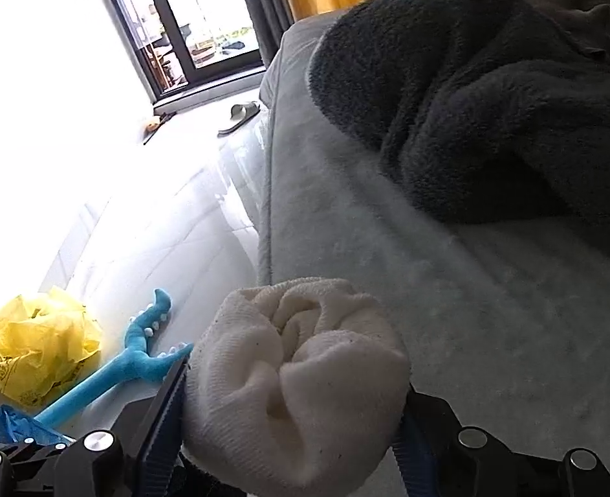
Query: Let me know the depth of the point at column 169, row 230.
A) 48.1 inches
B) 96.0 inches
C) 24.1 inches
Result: A
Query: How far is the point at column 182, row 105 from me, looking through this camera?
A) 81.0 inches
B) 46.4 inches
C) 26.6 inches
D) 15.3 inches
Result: A
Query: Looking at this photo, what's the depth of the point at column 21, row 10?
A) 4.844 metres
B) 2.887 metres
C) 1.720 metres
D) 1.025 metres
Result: D
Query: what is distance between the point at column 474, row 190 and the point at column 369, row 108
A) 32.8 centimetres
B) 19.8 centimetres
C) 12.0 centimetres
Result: C
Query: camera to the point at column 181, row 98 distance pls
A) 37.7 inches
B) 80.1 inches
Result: B
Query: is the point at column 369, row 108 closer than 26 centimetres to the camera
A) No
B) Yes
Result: A
